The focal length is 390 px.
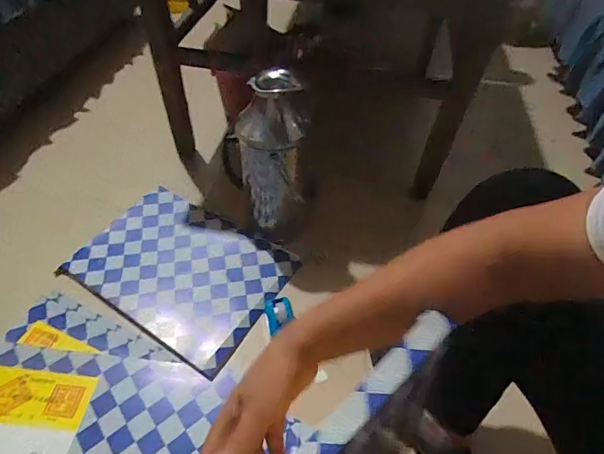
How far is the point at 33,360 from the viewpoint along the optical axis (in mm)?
731

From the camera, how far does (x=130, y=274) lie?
33.47 inches

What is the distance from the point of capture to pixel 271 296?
84.7 centimetres

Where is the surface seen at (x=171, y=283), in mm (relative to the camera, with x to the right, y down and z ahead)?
(-279, 122, 843)

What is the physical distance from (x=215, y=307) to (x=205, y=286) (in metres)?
0.059

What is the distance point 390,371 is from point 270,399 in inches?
4.12

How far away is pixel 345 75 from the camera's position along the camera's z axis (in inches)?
52.41

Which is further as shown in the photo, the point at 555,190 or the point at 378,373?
the point at 555,190

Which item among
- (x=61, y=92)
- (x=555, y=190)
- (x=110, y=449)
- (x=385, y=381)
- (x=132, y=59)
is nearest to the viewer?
(x=385, y=381)

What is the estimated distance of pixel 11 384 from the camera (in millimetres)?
705

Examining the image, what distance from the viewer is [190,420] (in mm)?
676

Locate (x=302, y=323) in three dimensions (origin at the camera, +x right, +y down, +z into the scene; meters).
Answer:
(0.000, 0.091, 0.374)

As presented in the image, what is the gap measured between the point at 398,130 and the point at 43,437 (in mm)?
1005

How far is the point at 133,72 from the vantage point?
1025 millimetres

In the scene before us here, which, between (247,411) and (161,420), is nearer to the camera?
(247,411)

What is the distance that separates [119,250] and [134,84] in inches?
18.20

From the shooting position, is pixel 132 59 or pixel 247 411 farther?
pixel 132 59

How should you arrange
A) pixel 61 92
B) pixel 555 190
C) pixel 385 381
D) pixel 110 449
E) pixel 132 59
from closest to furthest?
pixel 385 381 < pixel 555 190 < pixel 110 449 < pixel 132 59 < pixel 61 92

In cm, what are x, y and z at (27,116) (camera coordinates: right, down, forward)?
(-76.8, -31.0, 110.0)

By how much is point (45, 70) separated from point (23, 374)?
79.0cm

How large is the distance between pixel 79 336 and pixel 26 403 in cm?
13.4

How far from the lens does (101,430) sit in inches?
26.08

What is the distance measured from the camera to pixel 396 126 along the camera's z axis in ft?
3.455
